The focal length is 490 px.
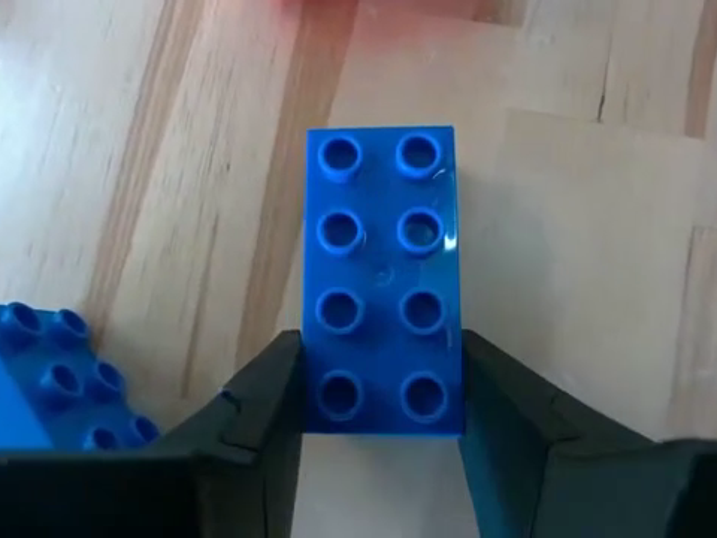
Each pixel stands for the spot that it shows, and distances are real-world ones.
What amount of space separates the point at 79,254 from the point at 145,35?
64mm

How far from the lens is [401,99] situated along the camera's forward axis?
0.407 feet

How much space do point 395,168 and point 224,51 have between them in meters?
0.066

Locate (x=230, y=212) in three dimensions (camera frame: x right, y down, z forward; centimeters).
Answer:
(-3.3, -1.4, 12.3)

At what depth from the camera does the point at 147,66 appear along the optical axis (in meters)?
0.131

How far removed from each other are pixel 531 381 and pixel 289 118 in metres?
0.086

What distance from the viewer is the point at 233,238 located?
12.2 cm

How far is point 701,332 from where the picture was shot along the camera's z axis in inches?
4.33

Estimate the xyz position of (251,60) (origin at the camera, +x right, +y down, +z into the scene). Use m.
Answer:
(-0.029, -0.056, 0.129)

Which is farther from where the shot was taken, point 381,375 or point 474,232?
point 474,232

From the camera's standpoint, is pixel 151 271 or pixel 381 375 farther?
pixel 151 271

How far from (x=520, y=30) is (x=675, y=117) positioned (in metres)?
0.042

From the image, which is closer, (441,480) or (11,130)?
(441,480)

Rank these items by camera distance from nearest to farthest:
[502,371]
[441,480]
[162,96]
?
[502,371], [441,480], [162,96]

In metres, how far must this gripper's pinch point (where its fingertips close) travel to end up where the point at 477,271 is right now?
0.031

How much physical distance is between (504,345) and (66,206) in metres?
0.118

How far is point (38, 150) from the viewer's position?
130 mm

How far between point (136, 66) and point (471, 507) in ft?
0.465

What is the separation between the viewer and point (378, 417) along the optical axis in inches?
3.52

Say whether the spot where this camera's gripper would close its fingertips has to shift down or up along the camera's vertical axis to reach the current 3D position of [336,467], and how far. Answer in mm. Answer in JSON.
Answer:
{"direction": "down", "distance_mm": 26}

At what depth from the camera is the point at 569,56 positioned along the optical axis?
12.2 centimetres

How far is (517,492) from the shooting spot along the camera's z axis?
70mm

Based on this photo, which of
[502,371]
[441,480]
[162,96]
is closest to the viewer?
[502,371]

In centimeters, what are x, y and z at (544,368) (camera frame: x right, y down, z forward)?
(4.2, 2.3, 11.1)

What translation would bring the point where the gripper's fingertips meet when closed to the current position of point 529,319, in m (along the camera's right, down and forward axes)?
(0.035, -0.008, 0.004)

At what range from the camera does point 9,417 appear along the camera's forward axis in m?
0.086

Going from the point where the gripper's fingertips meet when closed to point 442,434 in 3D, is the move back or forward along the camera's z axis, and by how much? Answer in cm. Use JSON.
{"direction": "back", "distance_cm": 2.2}
